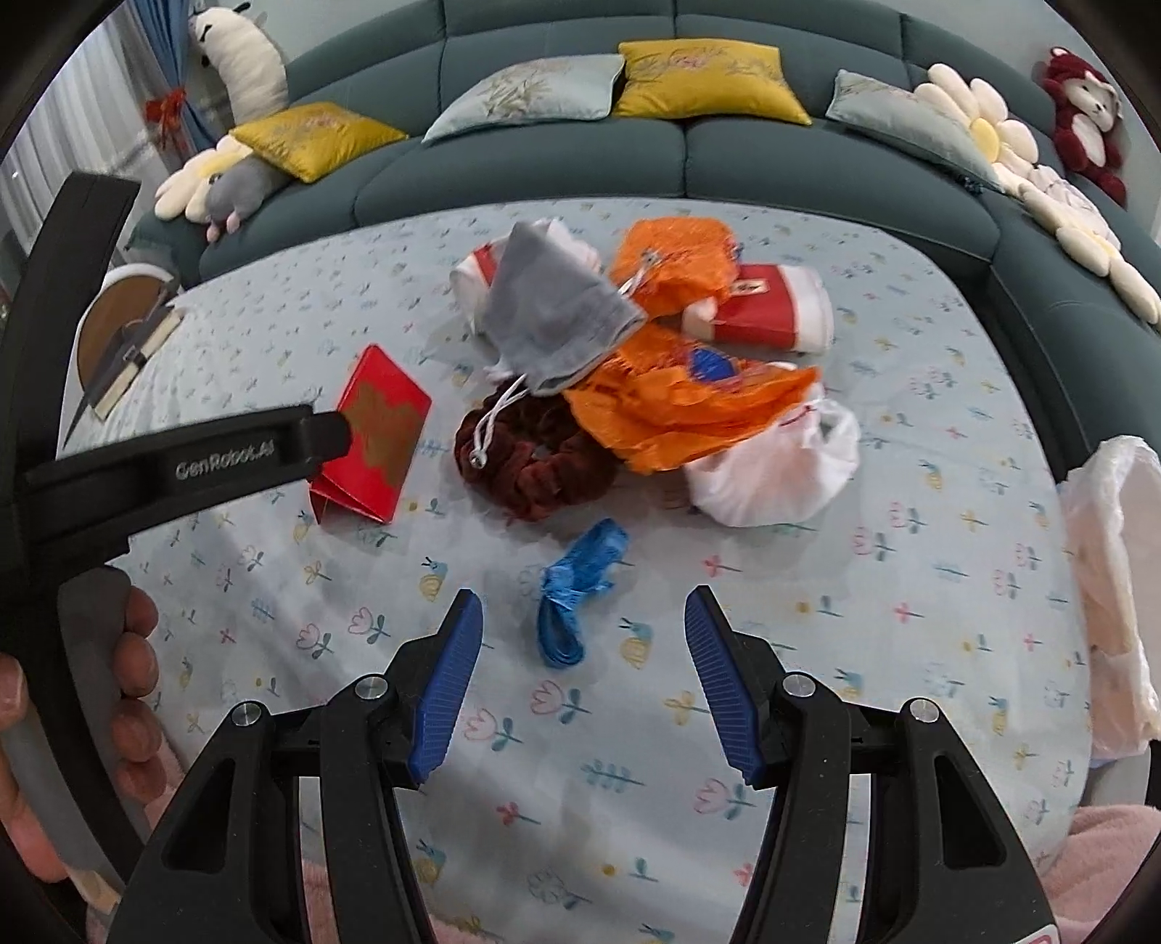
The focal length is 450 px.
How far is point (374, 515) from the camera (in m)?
0.21
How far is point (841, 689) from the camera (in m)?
0.15
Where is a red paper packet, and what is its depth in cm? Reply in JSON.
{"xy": [378, 436], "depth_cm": 22.3}
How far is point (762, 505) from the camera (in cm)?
18.7
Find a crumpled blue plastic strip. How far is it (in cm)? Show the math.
Position in the image: (574, 588)
Opposite edges: (545, 660), (600, 520)
Size in pixels = sqrt((600 - 545)^2 + (660 - 520)^2) = 150 px
True size: about 6.3 cm
Distance from the camera = focal length * true size / size in pixels = 450 * 6.3 / 150 = 18.9 cm
